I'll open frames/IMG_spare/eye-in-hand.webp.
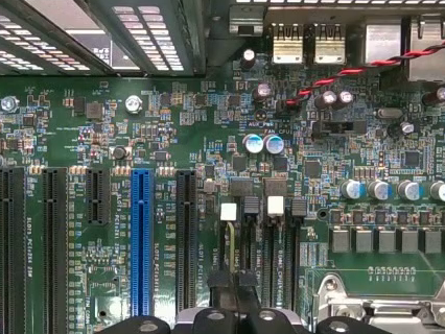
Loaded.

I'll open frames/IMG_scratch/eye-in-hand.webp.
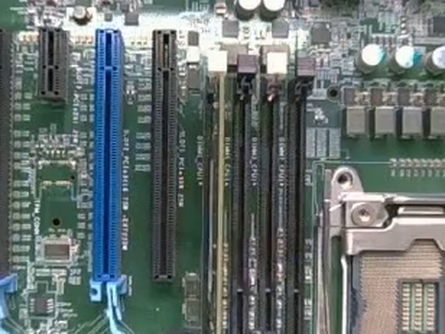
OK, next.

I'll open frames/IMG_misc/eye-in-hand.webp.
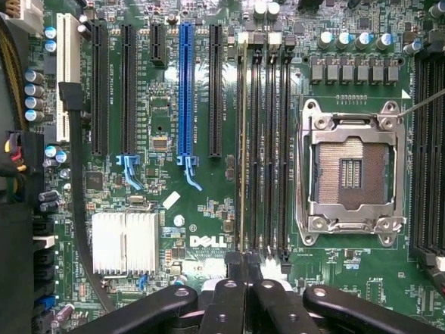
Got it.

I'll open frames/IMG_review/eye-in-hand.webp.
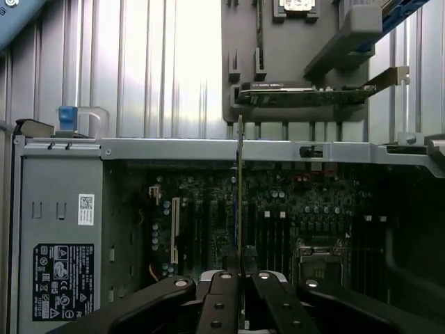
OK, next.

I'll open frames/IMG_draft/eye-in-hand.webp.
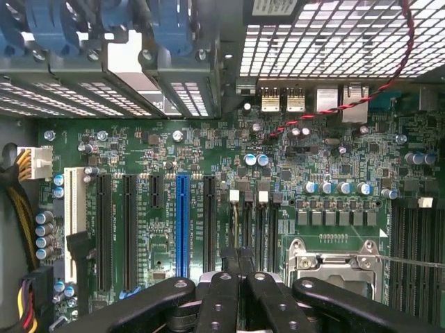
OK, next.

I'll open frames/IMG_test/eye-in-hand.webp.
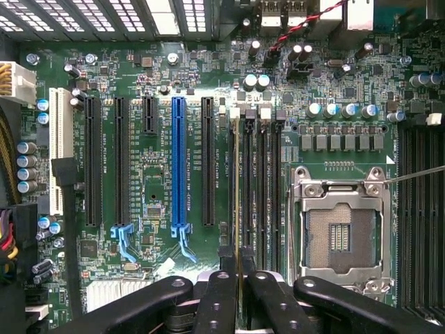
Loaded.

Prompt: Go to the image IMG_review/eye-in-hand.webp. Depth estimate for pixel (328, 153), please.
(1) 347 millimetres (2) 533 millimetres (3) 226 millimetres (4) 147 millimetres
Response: 3

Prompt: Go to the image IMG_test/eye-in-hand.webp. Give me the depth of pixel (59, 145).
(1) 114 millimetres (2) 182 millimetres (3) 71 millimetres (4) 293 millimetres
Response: 2

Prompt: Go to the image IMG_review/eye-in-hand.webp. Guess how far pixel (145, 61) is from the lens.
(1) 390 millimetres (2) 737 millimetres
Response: 1

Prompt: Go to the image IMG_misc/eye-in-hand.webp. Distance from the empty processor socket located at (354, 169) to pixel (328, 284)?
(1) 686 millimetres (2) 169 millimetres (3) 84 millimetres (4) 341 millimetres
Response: 3

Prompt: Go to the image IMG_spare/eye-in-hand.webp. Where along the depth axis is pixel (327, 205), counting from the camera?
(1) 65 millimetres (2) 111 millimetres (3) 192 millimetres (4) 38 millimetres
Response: 3

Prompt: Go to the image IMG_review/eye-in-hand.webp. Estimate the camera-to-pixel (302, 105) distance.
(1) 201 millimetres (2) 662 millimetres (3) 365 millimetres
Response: 3

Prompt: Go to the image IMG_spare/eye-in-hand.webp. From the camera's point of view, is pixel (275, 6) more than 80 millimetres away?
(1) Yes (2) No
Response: 1

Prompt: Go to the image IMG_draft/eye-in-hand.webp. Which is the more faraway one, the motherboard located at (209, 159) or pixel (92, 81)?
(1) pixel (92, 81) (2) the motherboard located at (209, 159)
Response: 2

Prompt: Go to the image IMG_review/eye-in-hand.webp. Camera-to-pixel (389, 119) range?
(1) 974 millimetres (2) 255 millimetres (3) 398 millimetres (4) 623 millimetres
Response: 3

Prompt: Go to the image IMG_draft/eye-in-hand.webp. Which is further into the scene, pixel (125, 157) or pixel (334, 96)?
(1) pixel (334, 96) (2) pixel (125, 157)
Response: 2

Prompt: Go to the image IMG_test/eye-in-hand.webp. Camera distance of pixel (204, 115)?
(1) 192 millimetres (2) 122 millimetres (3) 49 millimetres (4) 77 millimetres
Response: 1

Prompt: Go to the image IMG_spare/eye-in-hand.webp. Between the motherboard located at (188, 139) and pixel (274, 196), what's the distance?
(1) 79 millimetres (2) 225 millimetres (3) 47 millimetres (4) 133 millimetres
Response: 3

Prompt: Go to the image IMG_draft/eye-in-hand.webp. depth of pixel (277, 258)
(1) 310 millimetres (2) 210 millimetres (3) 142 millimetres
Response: 2

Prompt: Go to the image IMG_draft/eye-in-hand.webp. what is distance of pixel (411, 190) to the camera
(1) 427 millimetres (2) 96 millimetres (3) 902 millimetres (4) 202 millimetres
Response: 4

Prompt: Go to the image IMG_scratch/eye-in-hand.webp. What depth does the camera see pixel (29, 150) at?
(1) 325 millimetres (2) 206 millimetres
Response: 2

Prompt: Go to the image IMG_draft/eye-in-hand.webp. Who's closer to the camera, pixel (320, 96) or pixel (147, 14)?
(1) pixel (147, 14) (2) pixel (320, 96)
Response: 1

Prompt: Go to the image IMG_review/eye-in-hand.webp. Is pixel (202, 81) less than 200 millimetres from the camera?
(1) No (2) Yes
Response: 1

